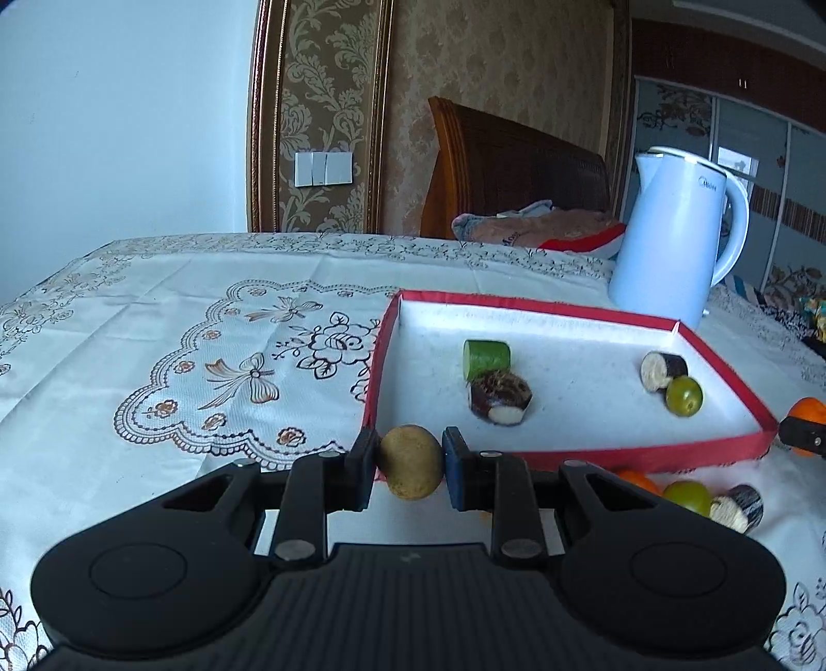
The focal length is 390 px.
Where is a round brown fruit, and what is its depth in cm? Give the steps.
Pixel: (411, 455)
Edges: (409, 425), (412, 500)
Span in pixels = √((412 − 409)² + (500 − 425)²) = 75 px
Physical span ≈ 2.8 cm
Depth = focal length × physical span ÷ span in pixels = 390 × 2.8 ÷ 75 = 14.6 cm
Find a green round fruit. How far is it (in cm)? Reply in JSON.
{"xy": [682, 396], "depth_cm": 24.9}
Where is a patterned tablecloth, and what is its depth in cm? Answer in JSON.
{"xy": [206, 350], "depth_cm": 30.0}
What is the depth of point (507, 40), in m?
1.254
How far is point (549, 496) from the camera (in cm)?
9.5
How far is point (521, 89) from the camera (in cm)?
144.5
